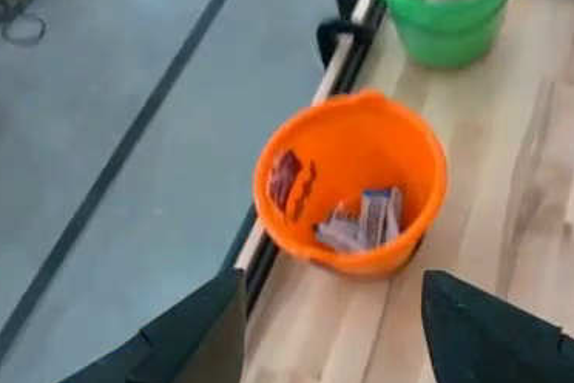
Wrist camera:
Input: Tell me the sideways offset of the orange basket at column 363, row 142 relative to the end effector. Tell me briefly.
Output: Just about 2.5 inches to the right.
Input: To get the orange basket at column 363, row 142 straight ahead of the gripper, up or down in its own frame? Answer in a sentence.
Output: Shift down.
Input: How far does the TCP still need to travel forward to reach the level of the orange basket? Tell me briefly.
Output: Approximately 15.8 inches.
